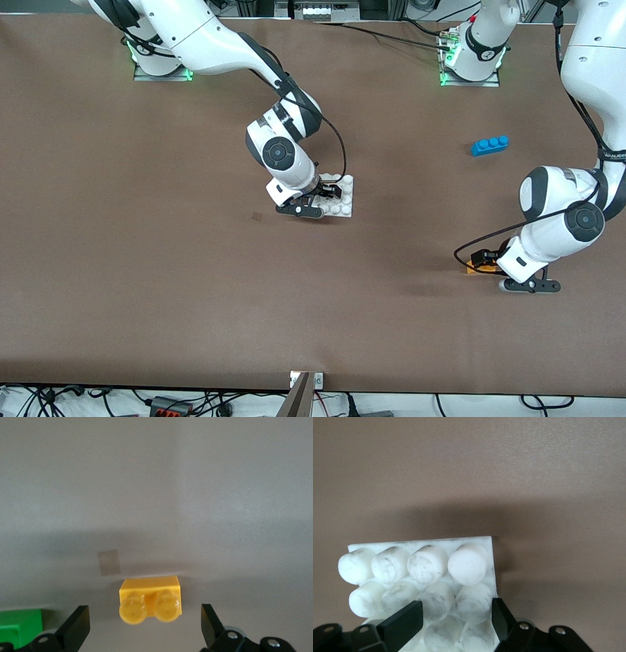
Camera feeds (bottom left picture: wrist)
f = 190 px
Could you tell me the side and height adjustment to line the gripper up with the green brick @ 19,625? Reply in plain English.
You point straight at the green brick @ 19,625 after moving 135 mm to the left and 33 mm down.

If the hand keeps moving straight where it points, how far until the fingertips are level with the green brick @ 19,625? Reply in plain English.
Looking down the gripper's axis, the fingertips are behind the green brick @ 19,625 by 30 mm.

